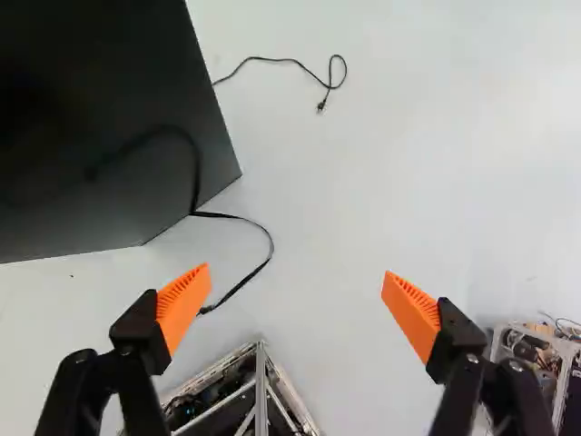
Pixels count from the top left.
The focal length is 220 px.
- Compare point 298,417 with point 62,118: which one is closer to the camera?
- point 62,118
- Find the depth of point 516,188. [meters]
- roughly 1.138 metres
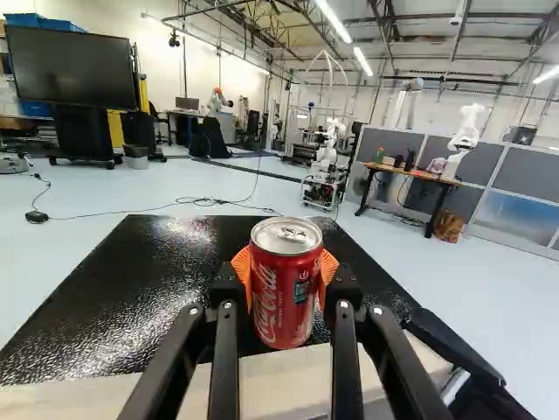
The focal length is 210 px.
- Compare point 67,266 with point 463,175: which one is closer to the camera?
- point 67,266
- Find the depth of point 222,28. [meters]
- roughly 6.207 metres
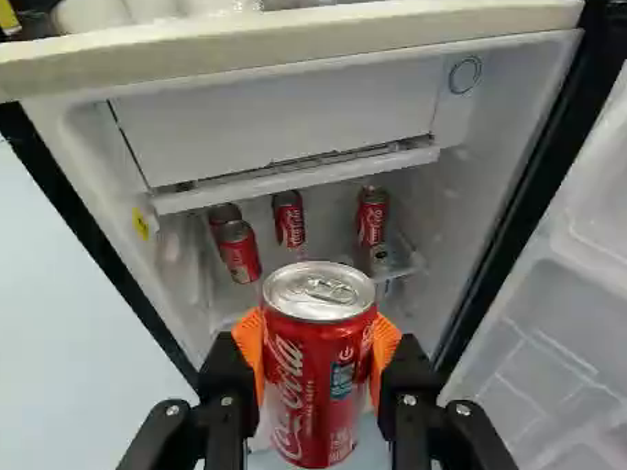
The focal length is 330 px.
- Compare point 7,425 with point 330,445: which one is closer to the camera?
- point 330,445
- Find the depth of point 200,326. [meters]
- roughly 0.466 metres
